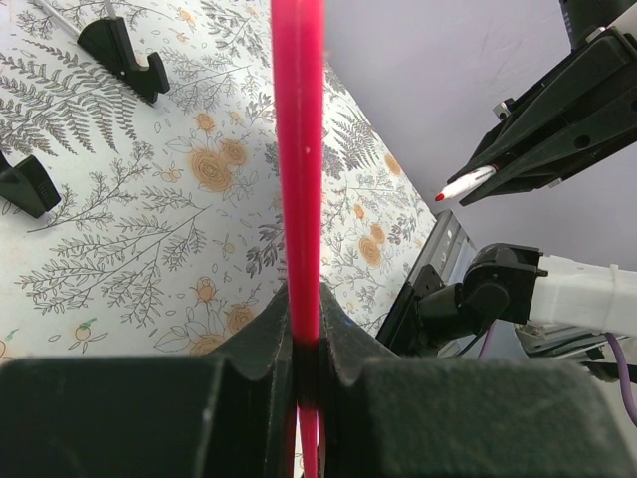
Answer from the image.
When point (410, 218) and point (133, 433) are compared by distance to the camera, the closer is point (133, 433).
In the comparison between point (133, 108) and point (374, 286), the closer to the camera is point (133, 108).
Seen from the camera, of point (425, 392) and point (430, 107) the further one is point (430, 107).
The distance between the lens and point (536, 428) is 3.0 centimeters.
